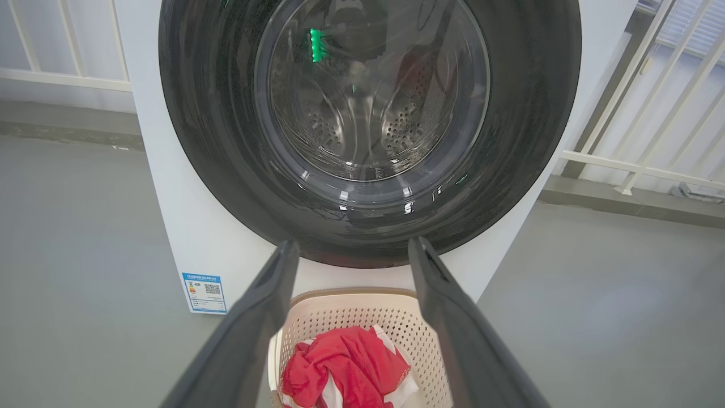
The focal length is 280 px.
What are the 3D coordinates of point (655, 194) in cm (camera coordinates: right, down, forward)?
(144.4, -2.7, 129.1)

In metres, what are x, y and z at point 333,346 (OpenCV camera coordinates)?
(-0.038, 0.199, 0.373)

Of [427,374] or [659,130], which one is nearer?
[427,374]

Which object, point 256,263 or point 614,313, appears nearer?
point 256,263

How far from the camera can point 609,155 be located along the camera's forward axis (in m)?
1.22

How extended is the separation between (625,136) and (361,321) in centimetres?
141.0

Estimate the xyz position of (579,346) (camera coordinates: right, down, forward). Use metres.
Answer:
(0.498, 0.336, 0.611)

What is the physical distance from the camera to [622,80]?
1.03 m

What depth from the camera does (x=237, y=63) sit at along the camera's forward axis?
301 millimetres

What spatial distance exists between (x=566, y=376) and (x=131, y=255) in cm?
97.7

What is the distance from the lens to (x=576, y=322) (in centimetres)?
67.7

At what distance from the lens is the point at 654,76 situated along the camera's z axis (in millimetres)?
1033

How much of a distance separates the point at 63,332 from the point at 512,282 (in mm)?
1009

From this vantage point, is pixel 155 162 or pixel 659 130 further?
pixel 659 130

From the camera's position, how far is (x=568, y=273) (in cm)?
85.0

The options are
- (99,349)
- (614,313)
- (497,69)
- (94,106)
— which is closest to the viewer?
(497,69)

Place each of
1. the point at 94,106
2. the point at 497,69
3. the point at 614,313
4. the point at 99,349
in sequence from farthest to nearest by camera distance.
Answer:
the point at 94,106 → the point at 614,313 → the point at 99,349 → the point at 497,69

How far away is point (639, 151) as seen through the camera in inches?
47.03

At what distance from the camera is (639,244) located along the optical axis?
3.535ft

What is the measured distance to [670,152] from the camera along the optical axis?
3.865ft

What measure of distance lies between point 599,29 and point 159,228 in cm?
91.9

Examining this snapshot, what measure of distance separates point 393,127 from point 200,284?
42.3 cm

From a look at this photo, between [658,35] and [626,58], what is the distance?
4.94 inches
